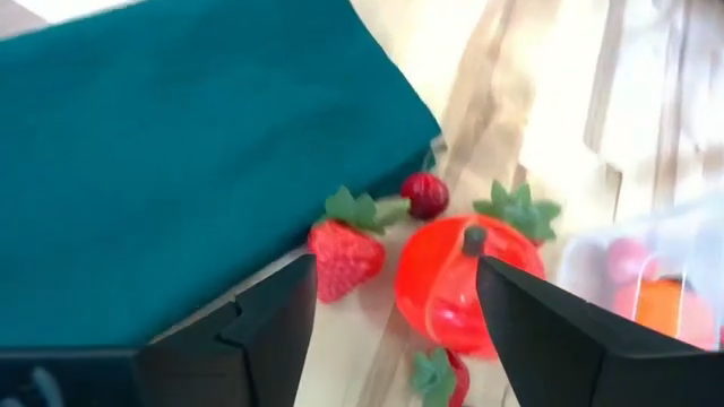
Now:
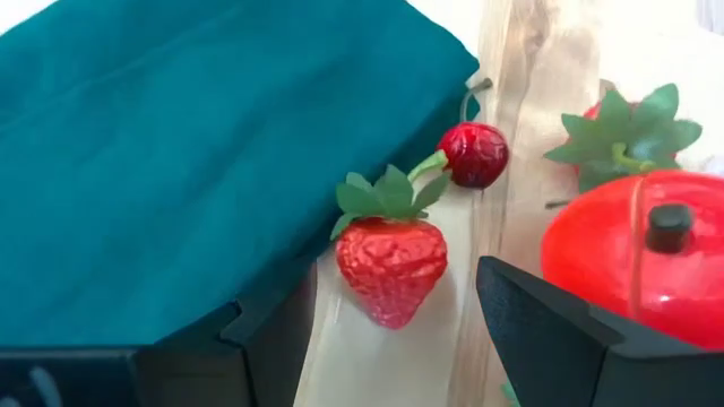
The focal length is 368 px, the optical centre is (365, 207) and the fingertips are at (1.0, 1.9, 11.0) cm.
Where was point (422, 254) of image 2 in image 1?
[366, 254]
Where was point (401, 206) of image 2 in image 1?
[364, 221]
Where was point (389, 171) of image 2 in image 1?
[368, 196]
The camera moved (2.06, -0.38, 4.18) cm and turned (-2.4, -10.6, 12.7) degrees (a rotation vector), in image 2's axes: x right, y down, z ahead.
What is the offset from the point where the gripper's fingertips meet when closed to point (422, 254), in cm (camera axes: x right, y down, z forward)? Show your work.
Match in image 1: (366, 254)
Lens distortion: small
Without the rotation = (366, 254) rotated by (2.4, 10.6, -12.7) degrees = (443, 230)
Shift in y = 230 - 254 = -24 px
Pixels from centre = 230 - 207 = 23 px
Depth = (focal length × move down - pixels from centre × move ahead) / shift = (368 × (-0.38) - 23 × 4.18) / (-24) = (-139.84 - 96.14) / (-24) = -235.98 / (-24) = 9.8 cm
Right of the camera = (x - centre x) × depth / focal length = (422 - 365) × 9.8 / 368 = 1.5 cm
Down from the camera = (y - centre y) × depth / focal length = (254 - 207) × 9.8 / 368 = 1.3 cm
Offset = (right, down, depth) - fingertips = (1.5, 1.3, 9.8) - (1.0, 1.9, 11.0) = (0.5, -0.6, -1.2) cm
Would closing now pinch that exact spot? yes
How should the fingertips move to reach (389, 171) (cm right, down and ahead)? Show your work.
Match in image 1: (368, 196)
Lens distortion: small
Without the rotation = (368, 196) rotated by (2.4, 10.6, -12.7) degrees = (432, 172)
Shift in x = 432 - 389 = 43 px
Pixels from centre = 432 - 365 = 67 px
Depth = (focal length × move right - pixels from centre × move ahead) / shift = (368 × 2.06 - 67 × 4.18) / 43 = (758.08 - 280.06) / 43 = 478.02 / 43 = 11.1 cm
Right of the camera = (x - centre x) × depth / focal length = (389 - 365) × 11.1 / 368 = 0.7 cm
Down from the camera = (y - centre y) × depth / focal length = (171 - 207) × 11.1 / 368 = -1.1 cm
Offset = (right, down, depth) - fingertips = (0.7, -1.1, 11.1) - (1.0, 1.9, 11.0) = (-0.3, -3.0, 0.1) cm
Would closing now pinch that exact spot? no
